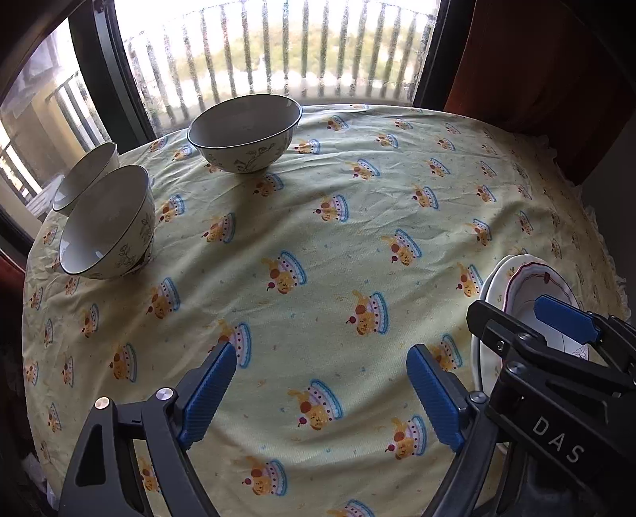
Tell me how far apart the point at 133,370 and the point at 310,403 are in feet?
0.545

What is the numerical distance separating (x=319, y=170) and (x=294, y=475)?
0.311 m

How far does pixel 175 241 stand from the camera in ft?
0.732

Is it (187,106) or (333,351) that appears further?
(187,106)

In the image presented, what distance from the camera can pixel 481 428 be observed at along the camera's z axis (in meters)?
0.053

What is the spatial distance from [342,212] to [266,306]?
123mm

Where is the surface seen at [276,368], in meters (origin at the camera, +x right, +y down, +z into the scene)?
(-0.035, 0.072, 0.183)

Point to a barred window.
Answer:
(278, 52)

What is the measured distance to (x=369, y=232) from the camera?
239 millimetres

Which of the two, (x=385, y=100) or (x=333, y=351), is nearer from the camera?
(x=333, y=351)

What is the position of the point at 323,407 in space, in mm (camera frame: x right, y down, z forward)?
(3, 100, 172)

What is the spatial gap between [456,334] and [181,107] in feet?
7.367

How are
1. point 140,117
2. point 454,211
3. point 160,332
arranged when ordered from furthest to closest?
point 140,117 → point 454,211 → point 160,332

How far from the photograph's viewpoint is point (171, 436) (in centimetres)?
5.0

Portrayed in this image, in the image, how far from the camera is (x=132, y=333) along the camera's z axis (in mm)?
174

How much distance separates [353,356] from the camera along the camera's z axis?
7.48 inches

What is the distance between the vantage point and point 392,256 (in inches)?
9.03

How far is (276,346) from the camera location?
190mm
